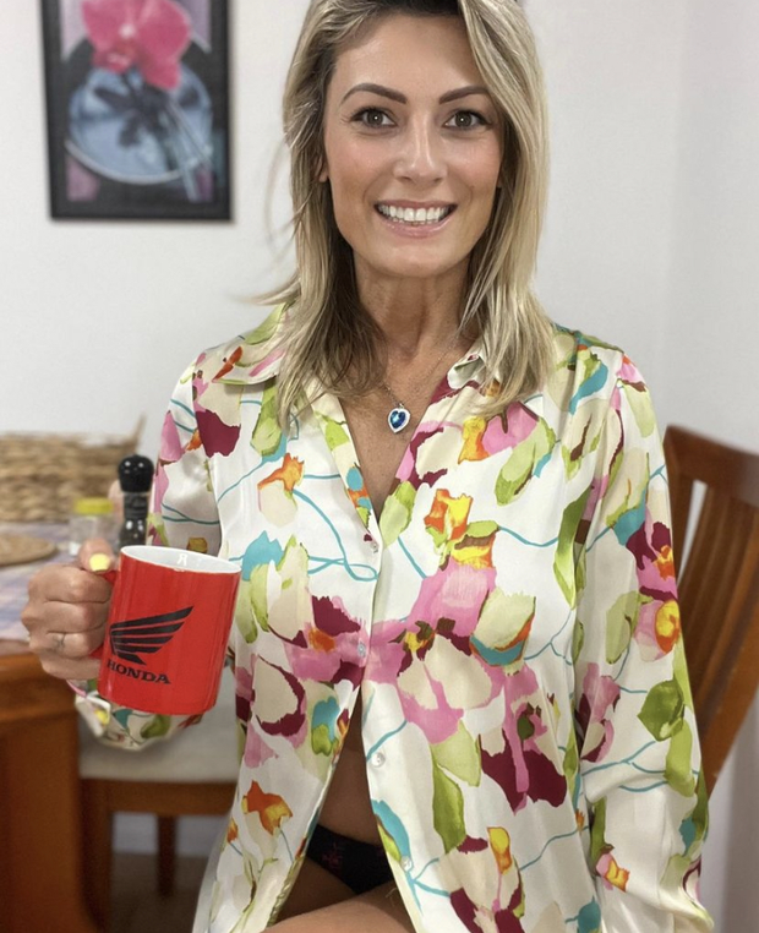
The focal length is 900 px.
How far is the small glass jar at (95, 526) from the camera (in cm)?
154.1
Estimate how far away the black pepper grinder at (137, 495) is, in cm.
138.8
